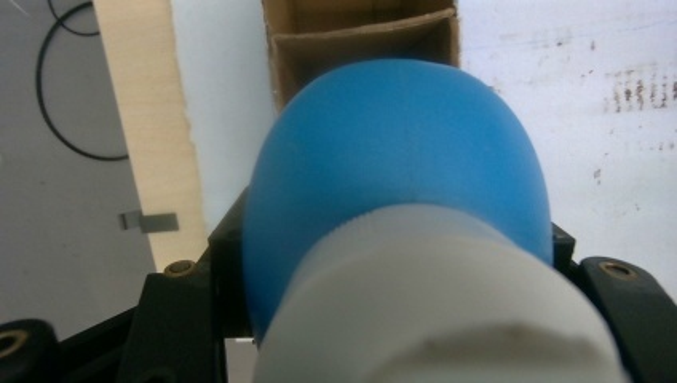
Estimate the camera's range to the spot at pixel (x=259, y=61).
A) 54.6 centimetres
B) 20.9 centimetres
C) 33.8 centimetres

C) 33.8 centimetres

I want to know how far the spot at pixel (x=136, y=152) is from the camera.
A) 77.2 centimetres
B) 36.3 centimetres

B) 36.3 centimetres

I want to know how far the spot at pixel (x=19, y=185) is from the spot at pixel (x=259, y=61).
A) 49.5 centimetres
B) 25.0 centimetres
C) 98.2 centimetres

C) 98.2 centimetres

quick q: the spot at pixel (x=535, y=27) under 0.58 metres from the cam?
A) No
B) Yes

B) Yes

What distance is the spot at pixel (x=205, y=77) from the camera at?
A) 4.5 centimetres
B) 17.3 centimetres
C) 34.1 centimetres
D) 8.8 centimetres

C) 34.1 centimetres

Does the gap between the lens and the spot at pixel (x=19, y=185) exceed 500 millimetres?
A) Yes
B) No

A) Yes

